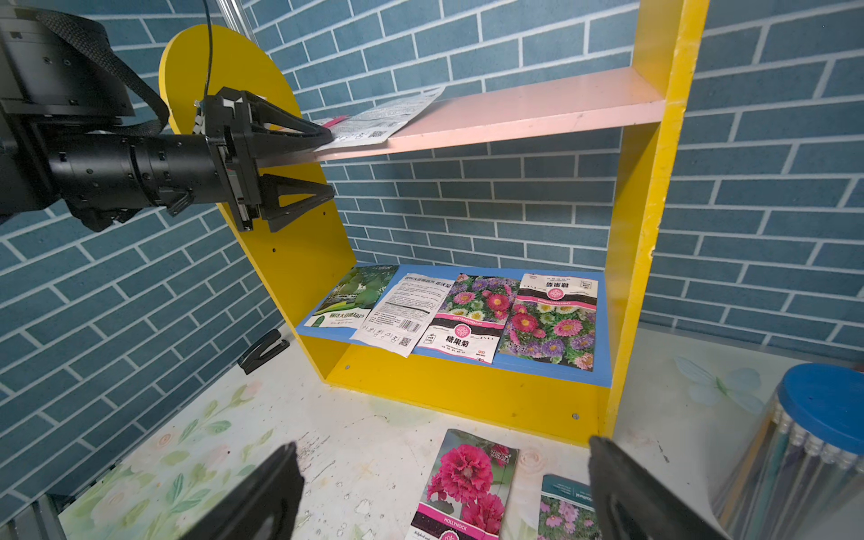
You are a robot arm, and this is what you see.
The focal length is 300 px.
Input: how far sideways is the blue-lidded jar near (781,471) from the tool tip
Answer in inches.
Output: Right by 11.3 in.
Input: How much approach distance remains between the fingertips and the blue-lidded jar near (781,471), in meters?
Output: 0.099 m.
